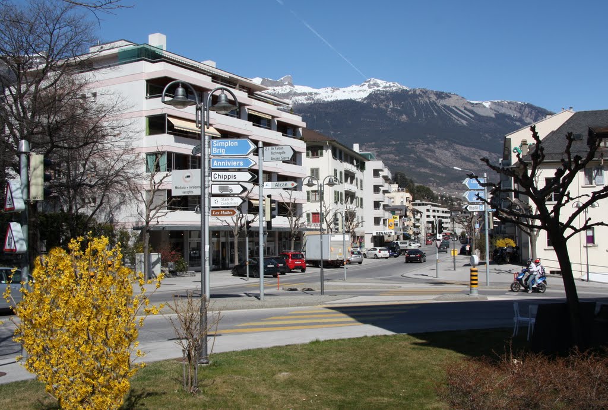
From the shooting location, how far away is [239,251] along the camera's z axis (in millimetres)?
53156

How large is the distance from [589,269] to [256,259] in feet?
85.3

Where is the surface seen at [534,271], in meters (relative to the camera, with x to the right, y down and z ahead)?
(10.93, 3.16, 25.94)

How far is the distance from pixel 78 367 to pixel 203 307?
11.7 feet

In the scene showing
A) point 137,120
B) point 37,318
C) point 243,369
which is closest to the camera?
point 37,318

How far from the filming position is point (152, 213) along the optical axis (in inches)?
1640

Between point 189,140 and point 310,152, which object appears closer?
point 189,140

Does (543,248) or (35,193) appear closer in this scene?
(35,193)

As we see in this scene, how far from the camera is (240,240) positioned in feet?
172

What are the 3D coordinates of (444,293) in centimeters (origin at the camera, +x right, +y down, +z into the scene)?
(666, 419, 2588)

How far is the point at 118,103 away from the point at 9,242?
33943 millimetres

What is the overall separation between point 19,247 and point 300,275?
1353 inches

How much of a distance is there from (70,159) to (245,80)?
27.5m

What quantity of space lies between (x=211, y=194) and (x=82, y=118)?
21.3m

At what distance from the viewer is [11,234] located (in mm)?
10273

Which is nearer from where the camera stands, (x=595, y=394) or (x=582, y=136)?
(x=595, y=394)

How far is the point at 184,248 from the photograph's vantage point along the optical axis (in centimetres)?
4519

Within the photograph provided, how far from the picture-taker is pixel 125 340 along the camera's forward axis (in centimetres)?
550

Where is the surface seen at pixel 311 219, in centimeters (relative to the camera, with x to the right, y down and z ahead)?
(95, 183, 7006)

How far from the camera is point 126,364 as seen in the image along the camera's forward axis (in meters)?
5.47

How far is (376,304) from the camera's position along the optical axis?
2064 centimetres

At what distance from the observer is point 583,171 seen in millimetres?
42906

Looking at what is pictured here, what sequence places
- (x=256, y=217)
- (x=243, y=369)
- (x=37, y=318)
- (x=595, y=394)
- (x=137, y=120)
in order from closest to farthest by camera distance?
(x=37, y=318) < (x=595, y=394) < (x=243, y=369) < (x=137, y=120) < (x=256, y=217)
